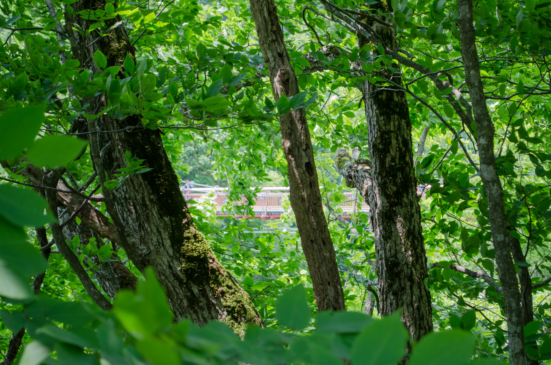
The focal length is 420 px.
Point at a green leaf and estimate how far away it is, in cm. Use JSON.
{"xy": [143, 307], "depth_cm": 66.3}
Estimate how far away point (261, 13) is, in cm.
207.1
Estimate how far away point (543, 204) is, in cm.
164.7
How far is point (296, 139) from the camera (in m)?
2.105
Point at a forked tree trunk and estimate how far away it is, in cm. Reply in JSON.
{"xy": [393, 202], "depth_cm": 244.3}
